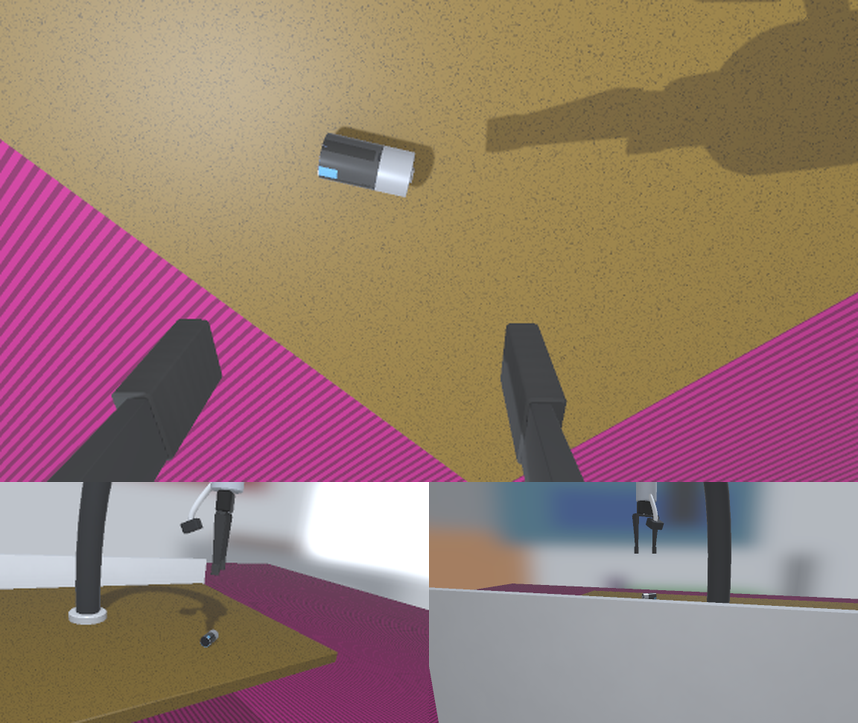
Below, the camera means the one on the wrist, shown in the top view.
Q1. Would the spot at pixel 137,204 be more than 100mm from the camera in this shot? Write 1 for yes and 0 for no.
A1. 1

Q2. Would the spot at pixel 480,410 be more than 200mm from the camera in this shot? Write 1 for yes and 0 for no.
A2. 1

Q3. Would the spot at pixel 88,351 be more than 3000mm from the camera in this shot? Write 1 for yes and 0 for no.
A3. 0

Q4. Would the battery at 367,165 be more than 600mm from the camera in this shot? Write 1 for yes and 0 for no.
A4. 0

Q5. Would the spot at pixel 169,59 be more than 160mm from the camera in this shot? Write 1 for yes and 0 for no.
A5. 1

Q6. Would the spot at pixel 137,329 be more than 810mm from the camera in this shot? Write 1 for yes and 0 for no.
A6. 1

